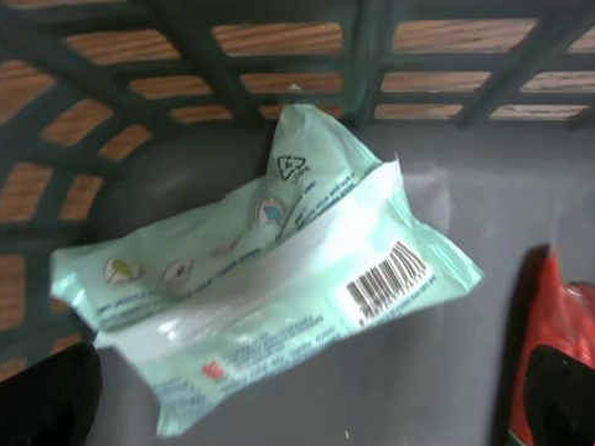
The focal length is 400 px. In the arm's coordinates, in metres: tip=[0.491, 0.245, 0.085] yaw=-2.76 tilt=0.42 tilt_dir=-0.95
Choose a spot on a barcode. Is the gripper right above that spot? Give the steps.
Barcode: pixel (388, 280)
Where the gripper would land: (311, 336)
Error right in the image: about 0.022 m
Error up in the image: about 0.016 m
Image right, in the arm's axes = (cos(yaw), sin(yaw)) = (cos(-2.76), sin(-2.76)) = (-0.928, -0.372)
Image up, in the arm's axes = (-sin(yaw), cos(yaw)) = (0.372, -0.928)
Move = error right * image right + error up * image up = 0.022 * (-0.928, -0.372) + 0.016 * (0.372, -0.928) = (-0.014, -0.023) m
New position = tip + move = (0.491, 0.245) + (-0.014, -0.023) = (0.477, 0.222) m
Distance to move = sqrt((-0.014)^2 + (-0.023)^2) = 0.027 m
Lined up (within 0.02 m)? 0.027 >= 0.02, so no
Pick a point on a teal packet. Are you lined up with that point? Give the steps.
Teal packet: pixel (122, 278)
Where the gripper would land: (311, 336)
Error right in the image: about -0.061 m
Error up in the image: about 0.014 m
Image right, in the arm's axes = (cos(yaw), sin(yaw)) = (cos(-2.76), sin(-2.76)) = (-0.928, -0.372)
Image up, in the arm's axes = (-sin(yaw), cos(yaw)) = (0.372, -0.928)
Move = error right * image right + error up * image up = -0.061 * (-0.928, -0.372) + 0.014 * (0.372, -0.928) = (0.062, 0.010) m
New position = tip + move = (0.491, 0.245) + (0.062, 0.010) = (0.553, 0.255) m
Distance to move = sqrt(0.062^2 + 0.010^2) = 0.063 m
Lined up (within 0.02 m)? 0.063 >= 0.02, so no
